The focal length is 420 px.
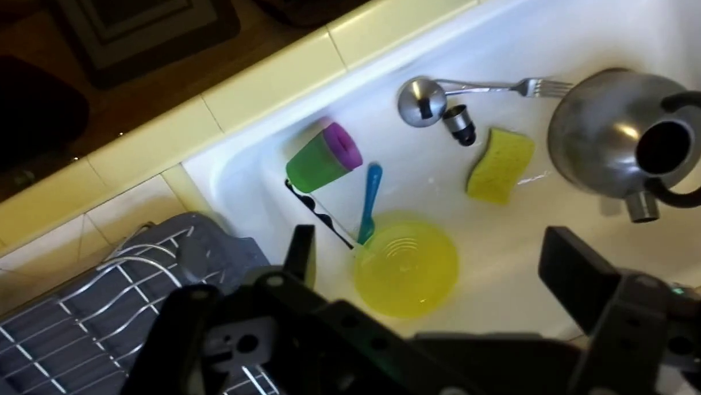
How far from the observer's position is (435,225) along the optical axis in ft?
2.382

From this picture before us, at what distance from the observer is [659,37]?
61.8cm

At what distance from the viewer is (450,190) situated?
2.308 feet

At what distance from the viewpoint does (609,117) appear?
1.879 ft

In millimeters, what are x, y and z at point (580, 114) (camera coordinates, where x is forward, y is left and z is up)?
(606, -328, 119)

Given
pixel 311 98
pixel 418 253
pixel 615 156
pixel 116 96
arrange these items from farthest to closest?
1. pixel 116 96
2. pixel 418 253
3. pixel 615 156
4. pixel 311 98

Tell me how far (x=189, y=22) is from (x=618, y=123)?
118.9cm

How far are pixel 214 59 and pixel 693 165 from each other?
3.987ft

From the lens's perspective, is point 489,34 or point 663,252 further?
point 663,252

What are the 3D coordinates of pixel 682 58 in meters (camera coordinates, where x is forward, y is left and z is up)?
(0.624, -0.488, 0.205)

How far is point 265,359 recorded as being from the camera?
0.115 metres

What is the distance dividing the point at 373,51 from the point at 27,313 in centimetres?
50.3

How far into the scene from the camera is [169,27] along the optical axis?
4.210 feet

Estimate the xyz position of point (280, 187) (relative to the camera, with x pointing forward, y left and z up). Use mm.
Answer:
(686, 115, 16)

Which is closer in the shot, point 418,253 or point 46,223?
point 46,223

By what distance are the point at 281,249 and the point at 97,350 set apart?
11.77 inches

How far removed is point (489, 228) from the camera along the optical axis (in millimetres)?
729

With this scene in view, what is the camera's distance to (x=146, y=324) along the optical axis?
51.4 centimetres

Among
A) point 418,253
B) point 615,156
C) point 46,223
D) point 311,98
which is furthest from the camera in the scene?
point 418,253

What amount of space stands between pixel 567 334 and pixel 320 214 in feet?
1.630

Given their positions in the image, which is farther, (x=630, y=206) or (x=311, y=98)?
(x=630, y=206)

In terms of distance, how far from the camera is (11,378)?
52.3 centimetres

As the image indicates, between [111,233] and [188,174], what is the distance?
0.122 metres
